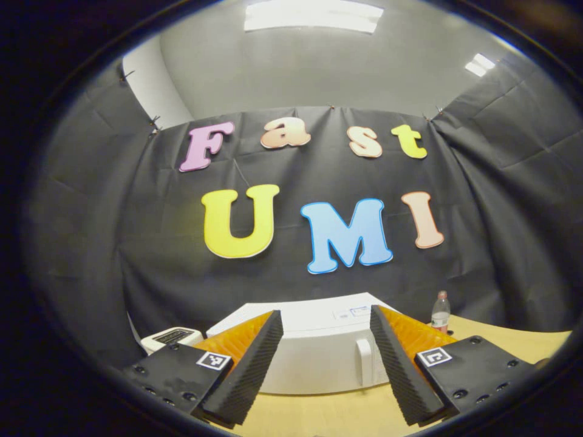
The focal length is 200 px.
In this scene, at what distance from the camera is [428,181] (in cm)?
85.0

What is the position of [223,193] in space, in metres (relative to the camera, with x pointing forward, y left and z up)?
(0.809, 0.302, 0.124)

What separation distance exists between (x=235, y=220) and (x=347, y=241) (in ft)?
1.534

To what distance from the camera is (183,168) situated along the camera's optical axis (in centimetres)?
87.4

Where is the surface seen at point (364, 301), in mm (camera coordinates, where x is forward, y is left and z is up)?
(481, -200, -272)

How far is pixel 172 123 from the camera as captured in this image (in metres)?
1.687

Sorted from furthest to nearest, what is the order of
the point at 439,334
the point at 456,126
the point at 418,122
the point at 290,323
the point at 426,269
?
1. the point at 418,122
2. the point at 456,126
3. the point at 426,269
4. the point at 290,323
5. the point at 439,334

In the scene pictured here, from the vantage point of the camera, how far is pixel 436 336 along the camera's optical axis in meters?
0.066

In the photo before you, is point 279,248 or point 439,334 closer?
point 439,334

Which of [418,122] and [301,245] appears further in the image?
[418,122]

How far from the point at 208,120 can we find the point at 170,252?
91.3 centimetres

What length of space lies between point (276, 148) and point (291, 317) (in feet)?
2.714

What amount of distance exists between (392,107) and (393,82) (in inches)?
18.97

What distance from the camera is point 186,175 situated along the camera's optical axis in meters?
0.850

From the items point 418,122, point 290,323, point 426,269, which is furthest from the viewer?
point 418,122

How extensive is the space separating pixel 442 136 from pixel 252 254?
1439mm

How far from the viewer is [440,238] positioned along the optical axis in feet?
2.361

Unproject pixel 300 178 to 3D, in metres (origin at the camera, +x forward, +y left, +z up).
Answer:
(0.846, -0.036, 0.204)

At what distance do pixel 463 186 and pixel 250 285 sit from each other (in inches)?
48.92

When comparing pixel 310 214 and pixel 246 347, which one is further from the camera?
pixel 310 214

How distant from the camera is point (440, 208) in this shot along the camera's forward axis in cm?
78.7

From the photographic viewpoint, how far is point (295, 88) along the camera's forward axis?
1852 mm

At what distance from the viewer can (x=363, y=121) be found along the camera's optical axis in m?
0.979
